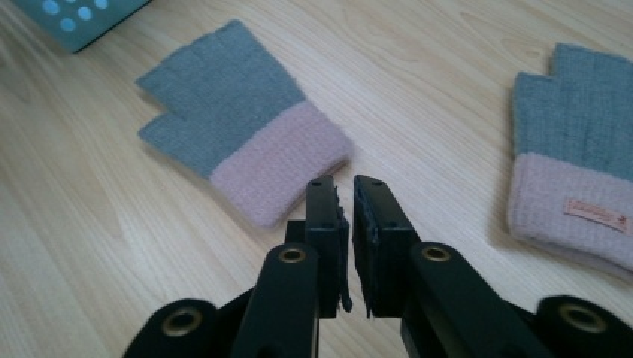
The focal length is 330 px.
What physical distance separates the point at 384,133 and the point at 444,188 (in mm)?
53

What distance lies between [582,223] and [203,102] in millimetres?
240

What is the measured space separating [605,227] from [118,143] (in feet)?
0.990

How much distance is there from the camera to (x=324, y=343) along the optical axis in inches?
6.84

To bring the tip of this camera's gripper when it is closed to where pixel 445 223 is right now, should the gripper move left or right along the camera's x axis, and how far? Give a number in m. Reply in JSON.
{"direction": "right", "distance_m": 0.069}

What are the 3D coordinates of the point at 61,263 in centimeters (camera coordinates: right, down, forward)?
(-15.6, 5.2, 19.8)

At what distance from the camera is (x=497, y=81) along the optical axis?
0.231 meters

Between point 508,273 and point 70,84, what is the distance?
33.1 cm

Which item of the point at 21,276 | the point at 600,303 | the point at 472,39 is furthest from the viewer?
the point at 472,39

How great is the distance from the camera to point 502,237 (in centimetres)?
19.1

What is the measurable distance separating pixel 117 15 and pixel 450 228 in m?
0.301

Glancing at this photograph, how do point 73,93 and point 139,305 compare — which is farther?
point 73,93

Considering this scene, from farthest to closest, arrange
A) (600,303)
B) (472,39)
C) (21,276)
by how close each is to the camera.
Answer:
(472,39) → (21,276) → (600,303)

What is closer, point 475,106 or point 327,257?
point 327,257

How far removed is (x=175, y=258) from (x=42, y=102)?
17.0 centimetres

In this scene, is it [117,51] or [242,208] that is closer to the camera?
[242,208]

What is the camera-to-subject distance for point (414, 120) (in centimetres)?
22.2

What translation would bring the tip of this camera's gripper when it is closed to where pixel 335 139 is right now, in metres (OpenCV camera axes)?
(0.003, -0.031, 0.091)

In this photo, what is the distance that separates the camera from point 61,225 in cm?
20.7

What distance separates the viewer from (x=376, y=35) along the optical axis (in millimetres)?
252

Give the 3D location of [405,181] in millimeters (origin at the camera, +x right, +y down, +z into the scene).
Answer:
(57, 2, 206)

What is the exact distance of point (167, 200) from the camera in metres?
0.209

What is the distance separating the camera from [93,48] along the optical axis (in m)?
0.261

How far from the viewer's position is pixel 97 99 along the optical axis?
9.55 inches

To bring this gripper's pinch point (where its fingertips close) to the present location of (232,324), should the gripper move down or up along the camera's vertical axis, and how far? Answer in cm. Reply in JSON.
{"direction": "down", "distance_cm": 2.1}

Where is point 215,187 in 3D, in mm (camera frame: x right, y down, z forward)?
(-60, 5, 195)

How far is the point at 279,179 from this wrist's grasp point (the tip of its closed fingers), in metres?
0.086
